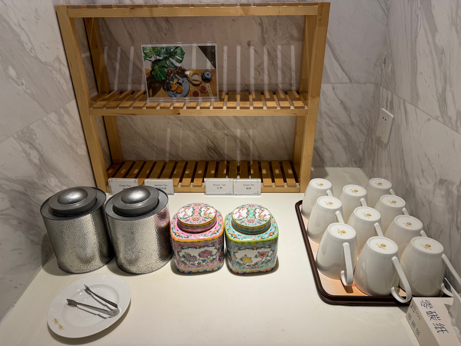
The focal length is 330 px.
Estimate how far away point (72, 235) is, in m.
0.924
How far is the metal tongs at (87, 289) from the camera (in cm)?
84.0
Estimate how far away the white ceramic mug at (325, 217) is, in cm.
101.1
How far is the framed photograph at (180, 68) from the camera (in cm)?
119.5
